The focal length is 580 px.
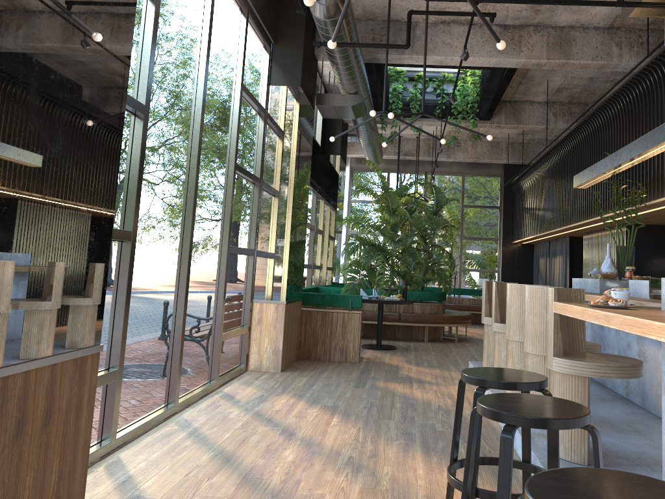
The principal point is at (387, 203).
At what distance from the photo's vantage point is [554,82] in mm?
9638

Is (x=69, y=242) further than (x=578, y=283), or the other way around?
(x=578, y=283)

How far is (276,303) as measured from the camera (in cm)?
648

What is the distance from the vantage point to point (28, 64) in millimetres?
2021

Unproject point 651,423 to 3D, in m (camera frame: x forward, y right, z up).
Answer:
(4.26, 1.95, -1.63)

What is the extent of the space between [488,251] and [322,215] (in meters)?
5.61

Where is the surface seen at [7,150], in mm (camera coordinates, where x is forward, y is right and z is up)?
(1935, -1275, 178)

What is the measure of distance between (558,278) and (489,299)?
5417 mm

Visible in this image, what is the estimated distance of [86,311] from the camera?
245 centimetres

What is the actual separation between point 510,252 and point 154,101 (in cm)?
1159

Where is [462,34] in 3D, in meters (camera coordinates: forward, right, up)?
(7.54, 0.97, 2.21)

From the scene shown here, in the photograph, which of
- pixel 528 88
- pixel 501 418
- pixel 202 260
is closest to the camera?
pixel 501 418

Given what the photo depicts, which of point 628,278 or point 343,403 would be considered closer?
point 343,403

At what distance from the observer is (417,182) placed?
11703 mm

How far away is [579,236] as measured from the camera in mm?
11102

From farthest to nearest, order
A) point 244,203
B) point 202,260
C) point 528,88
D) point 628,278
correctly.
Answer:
point 528,88, point 244,203, point 628,278, point 202,260

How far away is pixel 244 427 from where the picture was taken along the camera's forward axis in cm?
415

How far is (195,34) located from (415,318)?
21.0 ft

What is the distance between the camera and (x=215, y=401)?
16.0ft

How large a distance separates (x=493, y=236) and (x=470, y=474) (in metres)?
12.7

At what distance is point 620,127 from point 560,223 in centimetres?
299

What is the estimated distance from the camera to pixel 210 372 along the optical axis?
539cm

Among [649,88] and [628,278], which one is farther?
[649,88]
